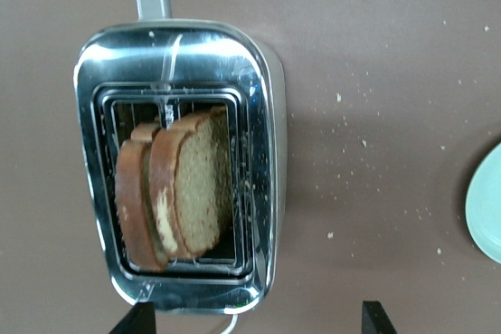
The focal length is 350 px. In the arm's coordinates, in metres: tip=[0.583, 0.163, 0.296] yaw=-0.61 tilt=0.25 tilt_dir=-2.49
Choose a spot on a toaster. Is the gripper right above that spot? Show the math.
Toaster: at (267, 154)
Going straight down, the gripper lands at: (281, 197)
Gap right in the picture ≈ -0.008 m
Gap up in the picture ≈ 0.042 m
Picture right, in the arm's axes = (cos(yaw), sin(yaw)) = (cos(-0.61), sin(-0.61)) = (0.820, -0.573)
Picture up, in the arm's axes = (-sin(yaw), cos(yaw)) = (0.573, 0.820)
Move = gap right * picture right + gap up * picture up = -0.008 * (0.820, -0.573) + 0.042 * (0.573, 0.820) = (0.018, 0.039) m
New position = tip + move = (0.583, 0.163) + (0.018, 0.039) = (0.601, 0.202) m
Length of the move = sqrt(0.018^2 + 0.039^2) = 0.043 m
Lined up (within 0.02 m)? 0.043 >= 0.02, so no
